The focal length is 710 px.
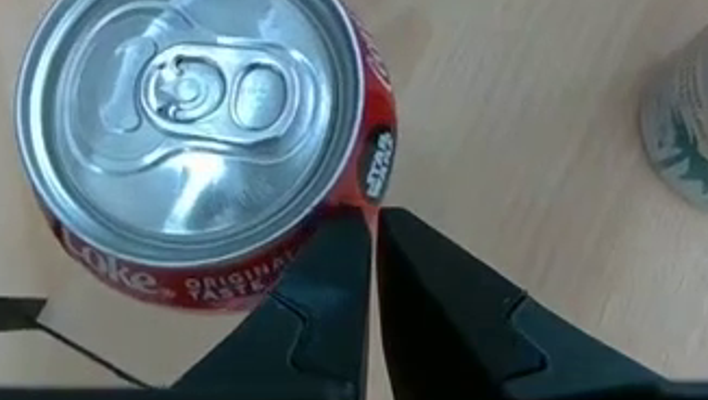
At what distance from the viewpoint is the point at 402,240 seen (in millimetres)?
93

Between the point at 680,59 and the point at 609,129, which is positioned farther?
the point at 609,129

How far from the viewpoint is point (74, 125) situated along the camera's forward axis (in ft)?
0.36

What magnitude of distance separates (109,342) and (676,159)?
0.18 meters

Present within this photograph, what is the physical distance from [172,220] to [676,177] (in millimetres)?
166

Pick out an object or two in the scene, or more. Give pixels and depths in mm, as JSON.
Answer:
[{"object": "cola can", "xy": [196, 118], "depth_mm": 109}]

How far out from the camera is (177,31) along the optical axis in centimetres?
11.1

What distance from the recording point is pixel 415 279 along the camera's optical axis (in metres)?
0.08

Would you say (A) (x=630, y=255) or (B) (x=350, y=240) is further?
(A) (x=630, y=255)

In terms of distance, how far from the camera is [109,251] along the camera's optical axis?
105mm

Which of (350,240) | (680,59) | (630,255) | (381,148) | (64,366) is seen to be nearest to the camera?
(350,240)

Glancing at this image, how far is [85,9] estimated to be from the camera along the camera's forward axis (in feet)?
0.36

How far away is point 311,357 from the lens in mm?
64

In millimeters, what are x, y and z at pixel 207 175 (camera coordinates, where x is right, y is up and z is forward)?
(-23, 4, 109)

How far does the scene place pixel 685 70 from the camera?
198 mm

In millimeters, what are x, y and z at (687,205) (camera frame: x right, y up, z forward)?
(103, -1, 227)

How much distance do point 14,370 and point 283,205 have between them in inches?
8.07
